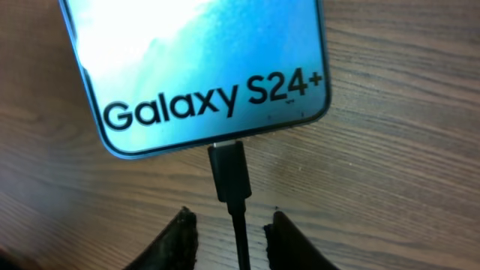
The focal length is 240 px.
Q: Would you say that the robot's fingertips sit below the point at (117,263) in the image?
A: No.
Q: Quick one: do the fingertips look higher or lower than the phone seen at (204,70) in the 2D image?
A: In the 2D image, the fingertips appear lower than the phone seen at (204,70).
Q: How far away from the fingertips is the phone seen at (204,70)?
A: 5.9 centimetres in a straight line.
